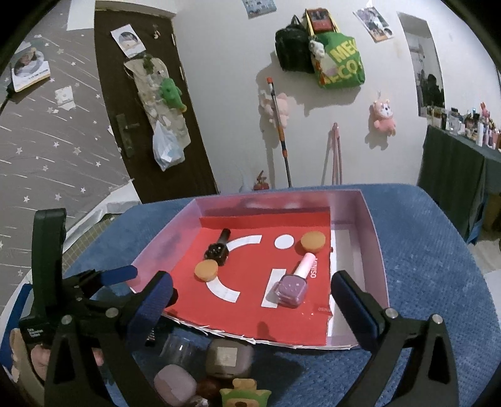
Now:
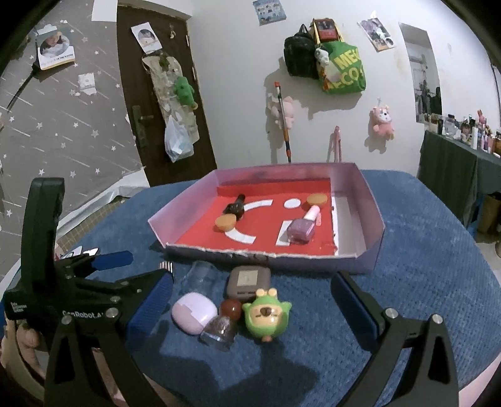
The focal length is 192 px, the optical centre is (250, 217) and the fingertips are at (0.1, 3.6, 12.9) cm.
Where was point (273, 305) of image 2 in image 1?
[248, 400]
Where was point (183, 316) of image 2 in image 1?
[164, 390]
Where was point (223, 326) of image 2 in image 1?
out of view
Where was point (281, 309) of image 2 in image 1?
[257, 402]
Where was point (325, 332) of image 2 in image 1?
out of view
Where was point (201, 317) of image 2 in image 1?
[180, 395]
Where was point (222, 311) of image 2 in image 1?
[200, 391]
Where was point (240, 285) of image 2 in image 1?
[219, 364]
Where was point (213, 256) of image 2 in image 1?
[190, 325]
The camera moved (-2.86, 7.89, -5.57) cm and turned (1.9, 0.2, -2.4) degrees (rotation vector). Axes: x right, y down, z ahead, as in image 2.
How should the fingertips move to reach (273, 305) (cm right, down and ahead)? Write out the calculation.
In image 1: (248, 400)
Lens distortion: too large to triangulate
Depth ≈ 15.7 cm
Right of the camera ≈ 2.0 cm
Down from the camera ≈ 7.9 cm
Offset = (right, down, depth) - fingertips = (2.0, 7.9, 15.7) - (0.1, 3.6, 12.9) = (1.9, 4.3, 2.8) cm
Between the fingers? no
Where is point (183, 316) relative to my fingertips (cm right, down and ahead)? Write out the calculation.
In image 1: (164, 390)
Lens distortion: too large to triangulate
Depth ≈ 17.2 cm
Right of the camera ≈ -7.0 cm
Down from the camera ≈ 10.3 cm
Offset = (right, down, depth) - fingertips = (-7.0, 10.3, 17.2) - (0.1, 3.6, 12.9) = (-7.1, 6.7, 4.3) cm
Between the fingers? no
